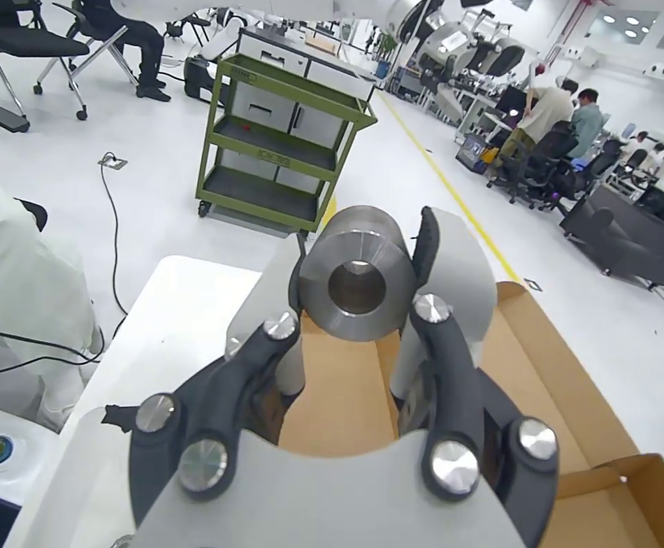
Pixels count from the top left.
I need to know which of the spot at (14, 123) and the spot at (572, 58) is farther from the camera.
spot at (572, 58)
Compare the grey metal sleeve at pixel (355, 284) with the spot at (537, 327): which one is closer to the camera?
grey metal sleeve at pixel (355, 284)
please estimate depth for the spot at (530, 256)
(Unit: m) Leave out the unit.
2.63
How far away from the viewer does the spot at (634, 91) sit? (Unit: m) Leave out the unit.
4.50
